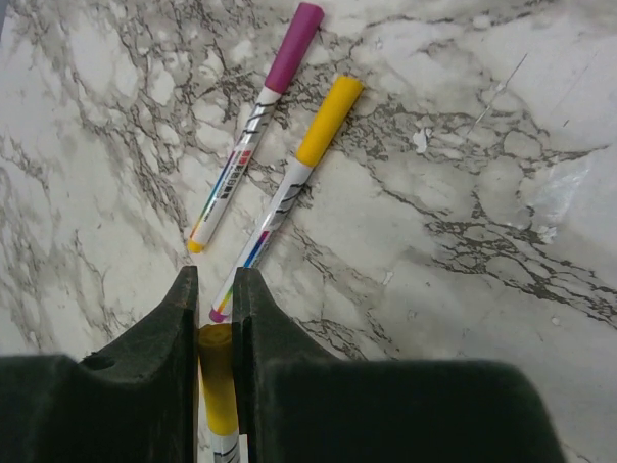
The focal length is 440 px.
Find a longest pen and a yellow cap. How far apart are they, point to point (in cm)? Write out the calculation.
Longest pen: pixel (309, 13), depth ≈ 19.8 cm
Yellow cap: pixel (344, 92), depth ≈ 18.6 cm
Gap across the image ≈ 4.1 cm
Depth gap = 19.8 − 18.6 = 1.2 cm
Distance = √(gap across the image² + depth gap²) = √(4.1² + 1.2²) = 4.3 cm
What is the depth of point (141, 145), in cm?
29.8
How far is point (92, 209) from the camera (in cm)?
34.1
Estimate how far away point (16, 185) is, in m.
0.44
